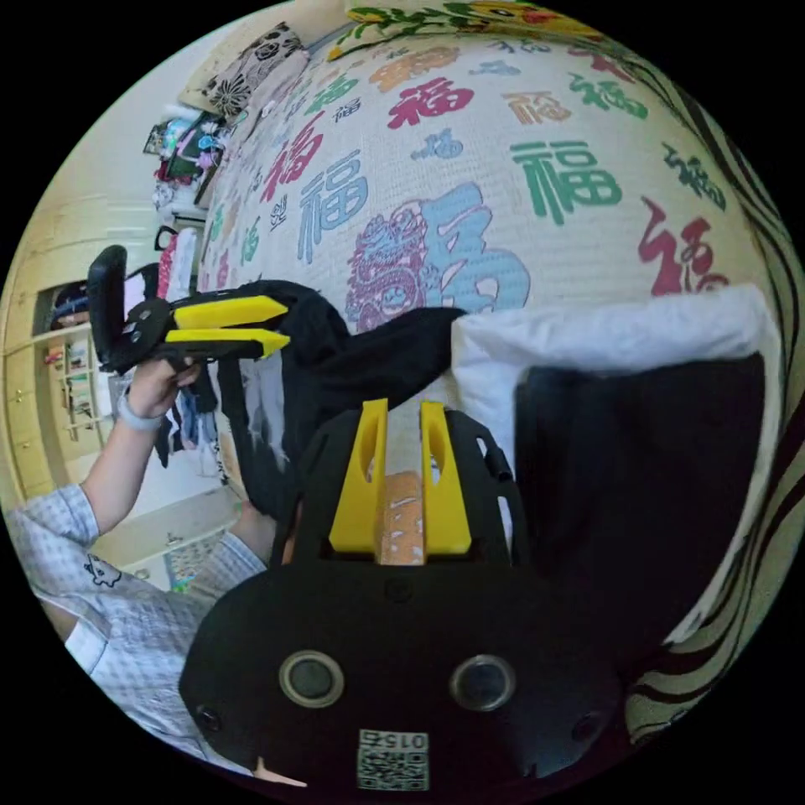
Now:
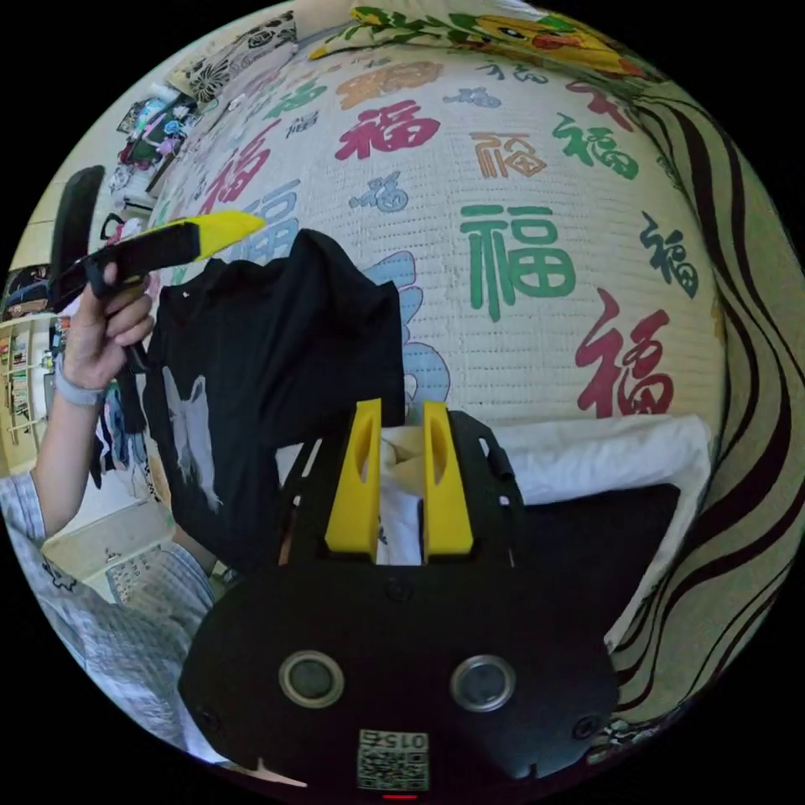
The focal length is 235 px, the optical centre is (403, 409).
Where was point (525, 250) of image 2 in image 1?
[572, 172]
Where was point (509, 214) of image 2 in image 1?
[551, 147]
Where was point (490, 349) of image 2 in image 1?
[561, 248]
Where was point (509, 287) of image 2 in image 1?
[566, 199]
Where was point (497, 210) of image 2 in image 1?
[541, 145]
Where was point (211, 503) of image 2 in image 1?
[279, 462]
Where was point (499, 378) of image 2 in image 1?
[575, 273]
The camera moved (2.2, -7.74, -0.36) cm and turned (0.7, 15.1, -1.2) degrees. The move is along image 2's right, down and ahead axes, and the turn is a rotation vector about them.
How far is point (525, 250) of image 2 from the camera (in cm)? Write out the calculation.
Match in image 1: (572, 172)
Lens distortion: too large to triangulate
Depth by eye ≈ 14.8 cm
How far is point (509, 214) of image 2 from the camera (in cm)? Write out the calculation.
Match in image 1: (551, 147)
Lens distortion: too large to triangulate
Depth by eye ≈ 14.5 cm
